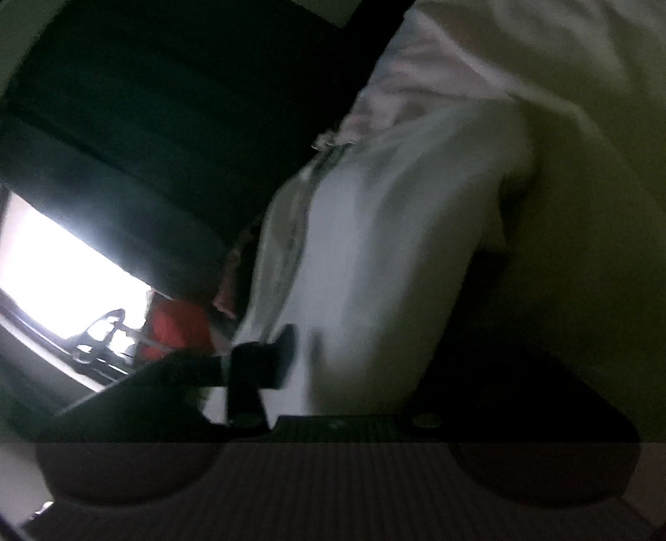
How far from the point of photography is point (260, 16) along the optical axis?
1191 mm

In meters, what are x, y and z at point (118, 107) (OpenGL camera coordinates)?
(-1.058, 0.747, -1.069)

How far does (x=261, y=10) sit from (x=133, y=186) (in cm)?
111.1

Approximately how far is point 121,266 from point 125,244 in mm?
106

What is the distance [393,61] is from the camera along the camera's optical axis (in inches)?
13.10

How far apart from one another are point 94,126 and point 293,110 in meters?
1.014

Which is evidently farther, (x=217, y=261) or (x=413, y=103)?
(x=217, y=261)

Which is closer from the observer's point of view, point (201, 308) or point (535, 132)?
point (535, 132)

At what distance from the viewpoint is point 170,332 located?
3.414 ft

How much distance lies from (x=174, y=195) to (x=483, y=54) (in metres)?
1.357

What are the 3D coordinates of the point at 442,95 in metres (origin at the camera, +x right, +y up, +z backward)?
(0.077, 0.123, -0.196)

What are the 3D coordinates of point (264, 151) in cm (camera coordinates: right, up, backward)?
(-33.3, 50.4, -131.5)

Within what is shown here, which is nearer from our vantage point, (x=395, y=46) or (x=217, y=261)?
(x=395, y=46)

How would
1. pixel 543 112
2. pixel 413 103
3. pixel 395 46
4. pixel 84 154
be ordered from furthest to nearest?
pixel 84 154 → pixel 395 46 → pixel 413 103 → pixel 543 112

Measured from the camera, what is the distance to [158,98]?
1.130 m

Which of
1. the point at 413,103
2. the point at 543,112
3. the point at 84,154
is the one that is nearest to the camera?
the point at 543,112

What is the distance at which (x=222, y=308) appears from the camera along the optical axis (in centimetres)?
115.0

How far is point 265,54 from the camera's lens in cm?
124.3

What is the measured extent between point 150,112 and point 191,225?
59.9 cm

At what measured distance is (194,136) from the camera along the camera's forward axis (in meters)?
1.212

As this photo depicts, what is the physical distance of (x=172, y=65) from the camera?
44.01 inches

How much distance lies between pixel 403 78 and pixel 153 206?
1.287 meters

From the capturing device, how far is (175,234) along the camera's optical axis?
124.2 cm
